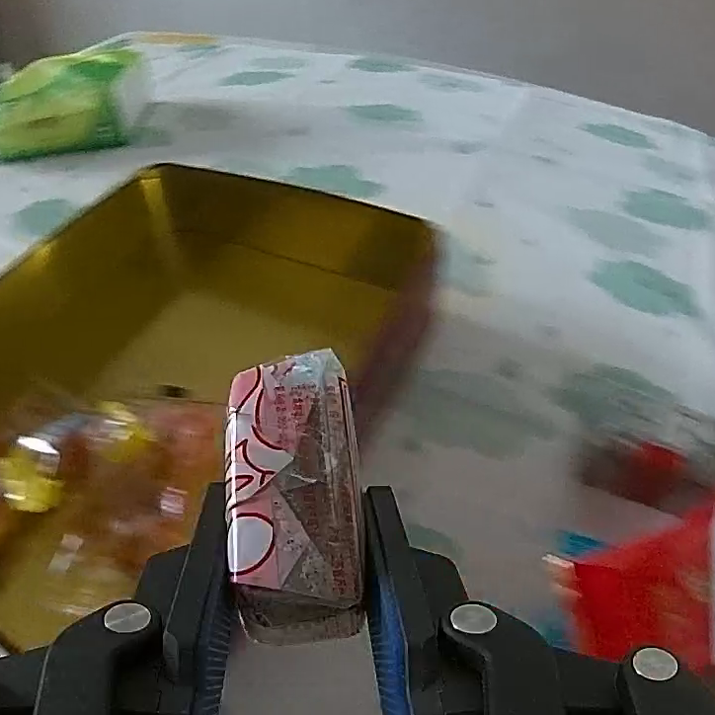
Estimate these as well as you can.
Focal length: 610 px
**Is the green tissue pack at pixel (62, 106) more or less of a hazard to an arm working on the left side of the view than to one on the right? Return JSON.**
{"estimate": "more"}

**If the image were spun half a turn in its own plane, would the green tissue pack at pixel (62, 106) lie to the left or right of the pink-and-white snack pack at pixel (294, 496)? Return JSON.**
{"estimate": "right"}

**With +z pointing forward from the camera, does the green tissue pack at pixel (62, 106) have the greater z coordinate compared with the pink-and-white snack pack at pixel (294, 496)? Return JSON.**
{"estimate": "yes"}

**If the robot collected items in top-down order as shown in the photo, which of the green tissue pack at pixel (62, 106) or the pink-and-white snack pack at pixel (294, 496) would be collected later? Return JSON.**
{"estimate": "the pink-and-white snack pack"}

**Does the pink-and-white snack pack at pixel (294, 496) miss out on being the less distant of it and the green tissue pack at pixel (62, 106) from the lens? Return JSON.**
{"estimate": "no"}

